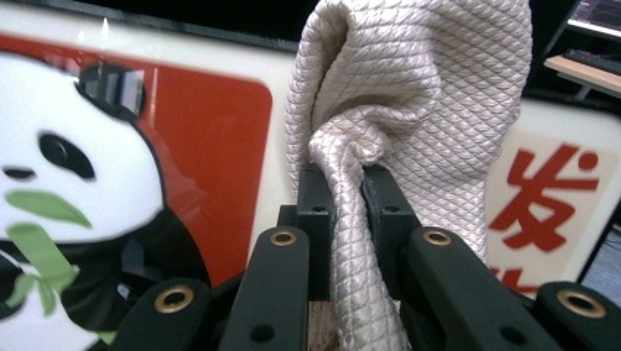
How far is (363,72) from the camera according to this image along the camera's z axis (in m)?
0.081

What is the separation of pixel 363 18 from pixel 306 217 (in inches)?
1.90

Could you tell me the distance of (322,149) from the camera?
0.090 m

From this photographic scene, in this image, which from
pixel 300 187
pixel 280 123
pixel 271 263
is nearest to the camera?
pixel 271 263

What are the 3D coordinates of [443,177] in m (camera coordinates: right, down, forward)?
(0.042, 0.001, 0.101)

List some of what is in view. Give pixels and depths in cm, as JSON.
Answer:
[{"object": "cloth", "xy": [409, 94], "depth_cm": 8.6}]

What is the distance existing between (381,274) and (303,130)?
1.76 inches

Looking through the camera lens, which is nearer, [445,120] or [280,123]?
[445,120]

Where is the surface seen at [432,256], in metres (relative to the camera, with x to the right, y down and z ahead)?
(0.024, 0.016, 0.063)

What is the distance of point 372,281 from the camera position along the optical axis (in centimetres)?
7.3

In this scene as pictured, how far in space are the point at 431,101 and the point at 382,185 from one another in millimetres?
26

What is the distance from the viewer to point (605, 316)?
51 millimetres

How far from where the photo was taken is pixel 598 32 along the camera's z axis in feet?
4.111

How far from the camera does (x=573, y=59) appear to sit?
1.182m

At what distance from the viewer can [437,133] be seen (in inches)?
3.76

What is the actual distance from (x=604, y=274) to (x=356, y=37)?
6.271 ft

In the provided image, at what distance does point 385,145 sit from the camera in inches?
3.72

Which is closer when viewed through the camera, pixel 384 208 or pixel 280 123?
pixel 384 208
